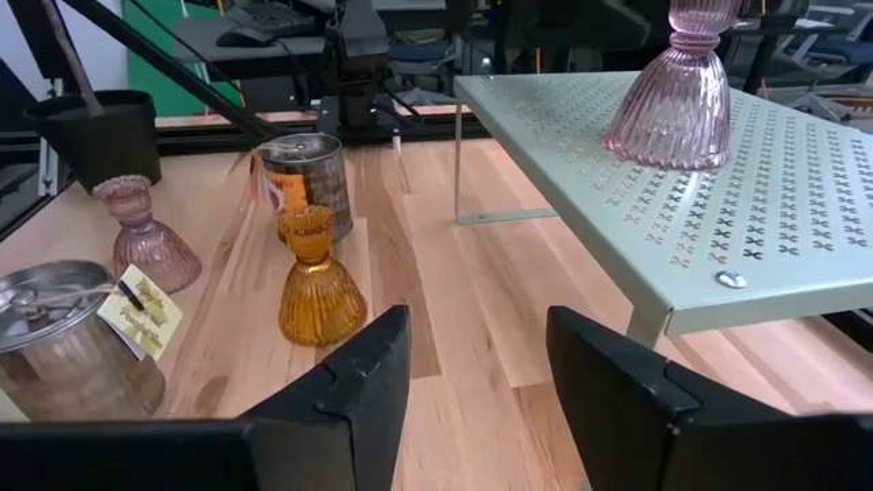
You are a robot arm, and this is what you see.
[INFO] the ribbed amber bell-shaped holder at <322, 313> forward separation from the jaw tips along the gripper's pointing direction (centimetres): 20
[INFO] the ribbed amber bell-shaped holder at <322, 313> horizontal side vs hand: left
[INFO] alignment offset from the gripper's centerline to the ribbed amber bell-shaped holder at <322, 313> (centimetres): left by 10 and down by 10
